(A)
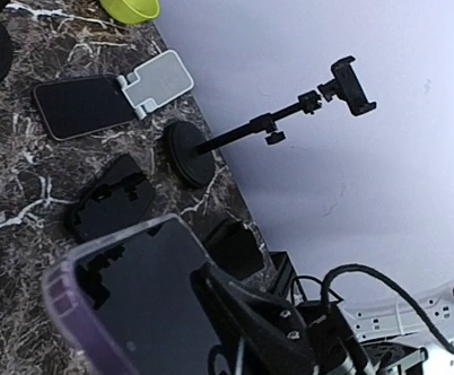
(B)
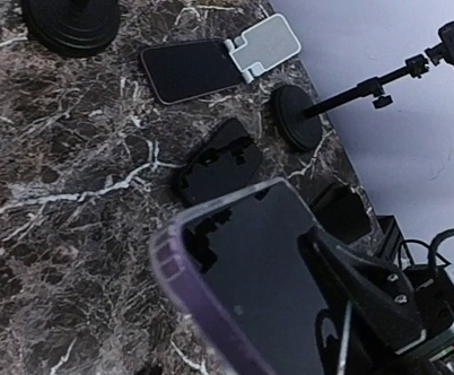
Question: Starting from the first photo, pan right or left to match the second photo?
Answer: left

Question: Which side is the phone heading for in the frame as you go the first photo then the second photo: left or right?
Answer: right

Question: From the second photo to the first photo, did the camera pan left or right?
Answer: right

